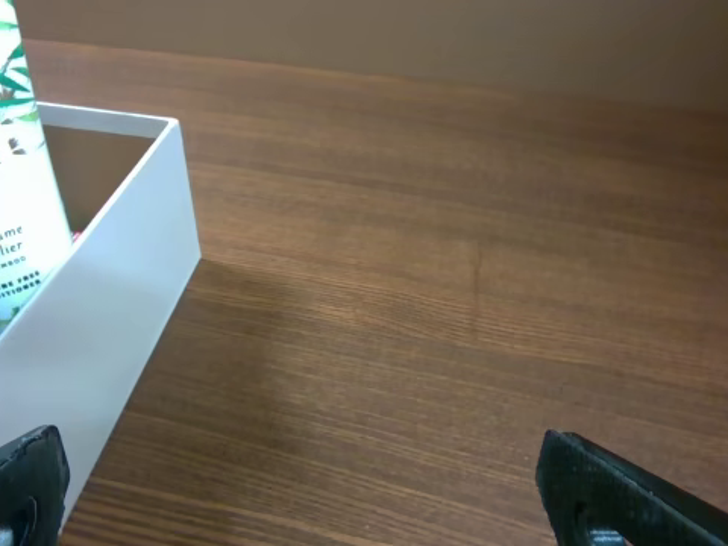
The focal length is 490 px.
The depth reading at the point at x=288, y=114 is 19.5 in.
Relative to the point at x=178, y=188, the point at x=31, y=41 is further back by 11.8 in.
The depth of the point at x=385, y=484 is 9.3 in.
